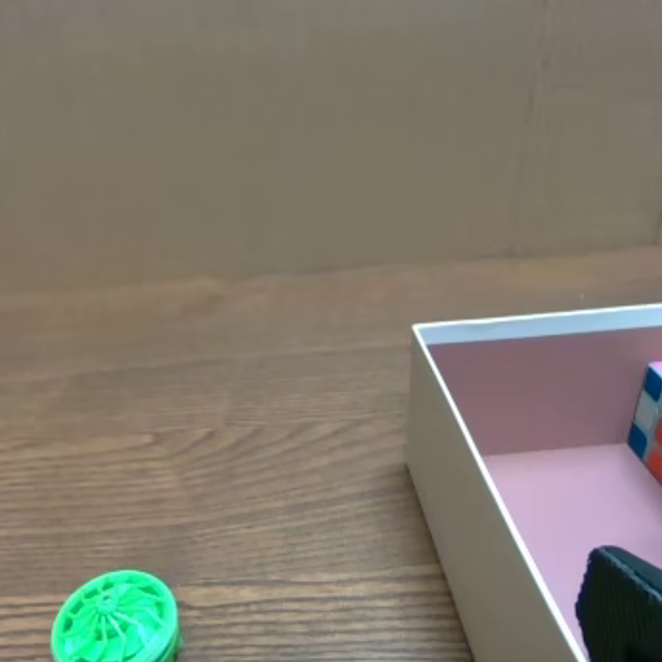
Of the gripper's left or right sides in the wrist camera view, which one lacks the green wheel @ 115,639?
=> right
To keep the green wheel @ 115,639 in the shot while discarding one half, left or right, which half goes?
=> right
